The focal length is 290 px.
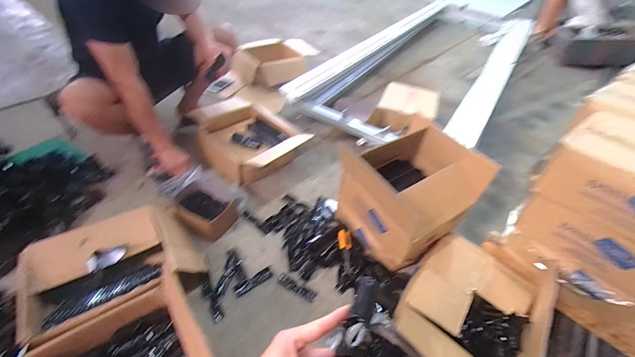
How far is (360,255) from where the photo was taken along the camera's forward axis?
95.6cm

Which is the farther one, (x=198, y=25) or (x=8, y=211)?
(x=198, y=25)

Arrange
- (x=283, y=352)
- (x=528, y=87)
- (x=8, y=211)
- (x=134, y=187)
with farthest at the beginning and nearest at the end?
(x=528, y=87) > (x=134, y=187) > (x=8, y=211) > (x=283, y=352)

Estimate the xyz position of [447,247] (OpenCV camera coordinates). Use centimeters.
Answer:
(39.9, 21.3, 89.6)

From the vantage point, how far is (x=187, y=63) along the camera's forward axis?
1.329 m

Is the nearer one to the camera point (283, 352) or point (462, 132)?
point (283, 352)

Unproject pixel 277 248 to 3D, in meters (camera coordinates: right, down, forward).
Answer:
(-0.135, 0.238, 0.986)

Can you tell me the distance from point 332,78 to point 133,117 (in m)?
0.972

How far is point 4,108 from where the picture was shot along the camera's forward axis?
4.420 ft

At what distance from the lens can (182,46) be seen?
1306mm

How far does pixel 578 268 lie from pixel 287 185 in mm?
914

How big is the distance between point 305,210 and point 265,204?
0.156m

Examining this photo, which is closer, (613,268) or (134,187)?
(613,268)

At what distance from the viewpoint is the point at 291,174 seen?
48.39 inches

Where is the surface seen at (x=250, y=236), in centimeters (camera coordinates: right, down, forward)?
(-23.1, 20.1, 100.9)

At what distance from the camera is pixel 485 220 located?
114.7cm

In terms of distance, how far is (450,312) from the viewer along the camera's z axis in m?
0.742

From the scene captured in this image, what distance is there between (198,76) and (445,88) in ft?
5.067

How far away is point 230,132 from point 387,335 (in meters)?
0.954

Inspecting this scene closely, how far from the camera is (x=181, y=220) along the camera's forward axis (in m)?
0.966

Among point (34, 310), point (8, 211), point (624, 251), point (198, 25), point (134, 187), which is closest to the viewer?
point (624, 251)

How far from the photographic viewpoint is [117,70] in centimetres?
95.4

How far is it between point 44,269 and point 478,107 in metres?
1.682
